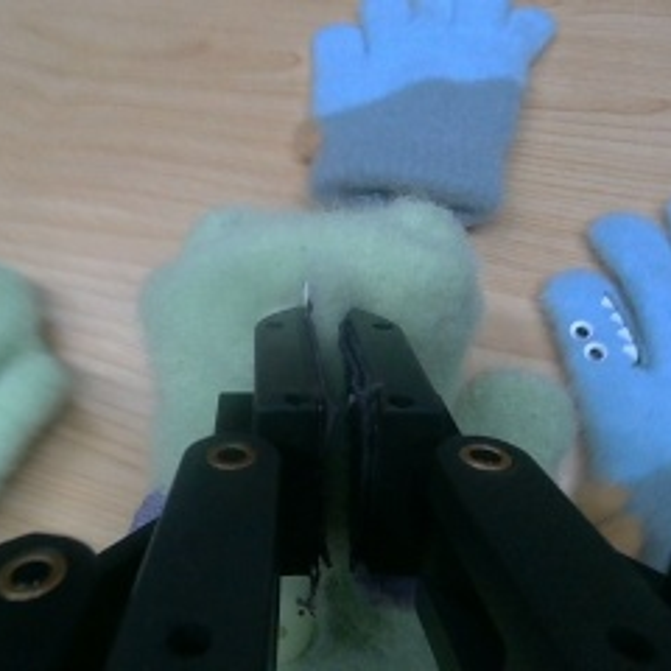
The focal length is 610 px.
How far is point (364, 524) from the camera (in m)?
0.077
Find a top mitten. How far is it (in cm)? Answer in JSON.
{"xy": [420, 71], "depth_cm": 21.3}
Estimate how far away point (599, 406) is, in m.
0.147
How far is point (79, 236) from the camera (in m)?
0.207
